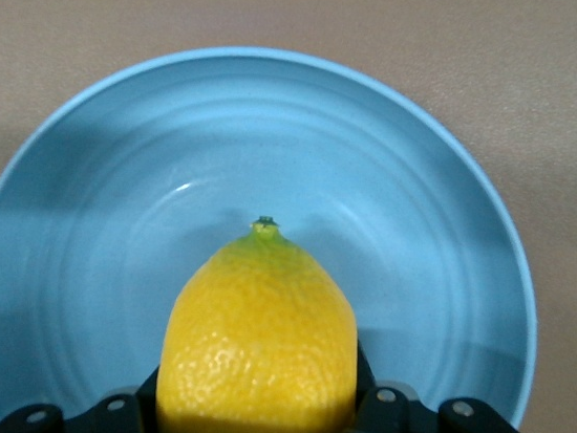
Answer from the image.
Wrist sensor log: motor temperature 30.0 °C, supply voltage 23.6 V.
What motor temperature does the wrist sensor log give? The motor temperature is 30.0 °C.
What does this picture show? A yellow lemon with a greenish tip is at the black gripper, in front of a round blue plate.
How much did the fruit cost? The photo can't show that.
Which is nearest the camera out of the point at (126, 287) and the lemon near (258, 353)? lemon near (258, 353)
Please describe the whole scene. A round blue plate rests on a plain brownish surface. A yellow lemon with a green-tinged stem end is at the bottom of the view, between the black parts of a gripper.
